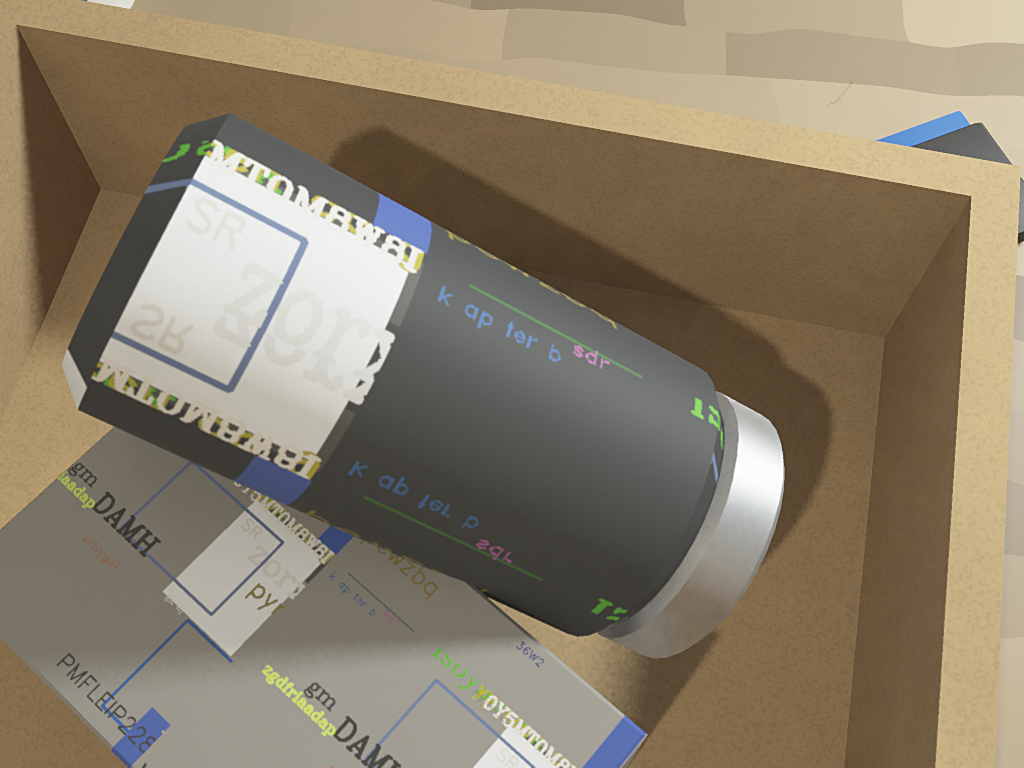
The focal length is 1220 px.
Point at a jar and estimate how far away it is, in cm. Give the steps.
Pixel: (424, 396)
Endpoints: (118, 243), (760, 564)
Apparent size = sqrt((760 - 118)**2 + (564 - 243)**2) = 718 px
True size ~ 13.2 cm
Distance = focal length * true size / apparent size = 1220 * 13.2 / 718 = 22.4 cm
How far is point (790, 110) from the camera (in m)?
0.39
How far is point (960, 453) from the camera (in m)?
0.26
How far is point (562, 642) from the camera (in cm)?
31.4
